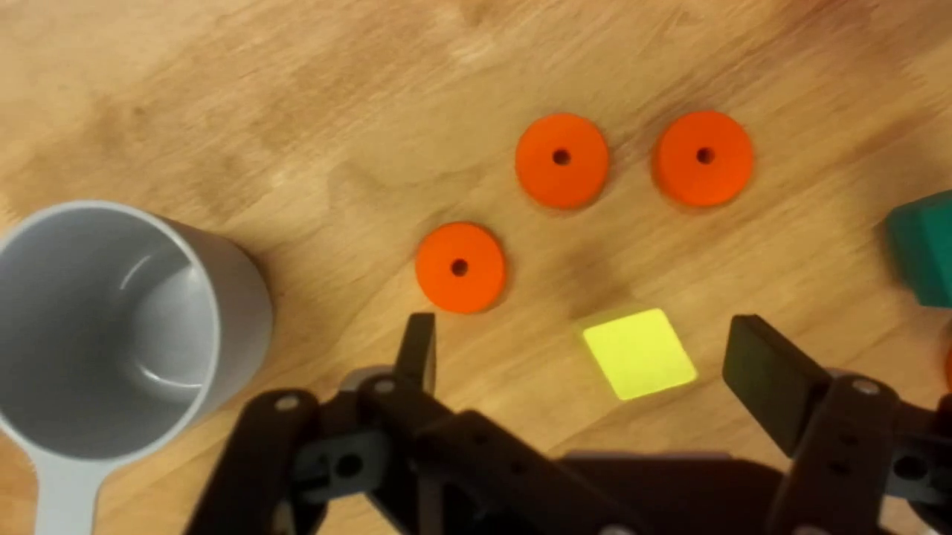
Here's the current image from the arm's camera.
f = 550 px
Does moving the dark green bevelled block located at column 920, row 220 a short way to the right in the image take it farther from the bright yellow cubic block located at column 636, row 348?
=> yes
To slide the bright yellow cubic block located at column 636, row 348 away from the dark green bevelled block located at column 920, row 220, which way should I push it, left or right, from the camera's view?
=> left
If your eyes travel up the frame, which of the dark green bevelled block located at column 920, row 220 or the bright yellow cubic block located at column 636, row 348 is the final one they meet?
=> the dark green bevelled block
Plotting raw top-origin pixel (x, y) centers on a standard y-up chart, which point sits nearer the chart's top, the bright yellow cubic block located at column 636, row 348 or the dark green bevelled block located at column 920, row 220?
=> the bright yellow cubic block
